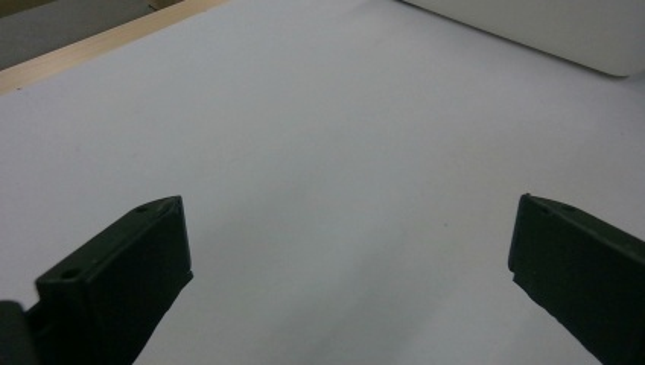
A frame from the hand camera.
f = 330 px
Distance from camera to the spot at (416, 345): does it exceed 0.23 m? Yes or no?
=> no
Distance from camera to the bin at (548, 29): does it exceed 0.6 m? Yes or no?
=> no
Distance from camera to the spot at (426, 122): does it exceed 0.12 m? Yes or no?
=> yes
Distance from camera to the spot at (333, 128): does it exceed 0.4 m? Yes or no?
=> no
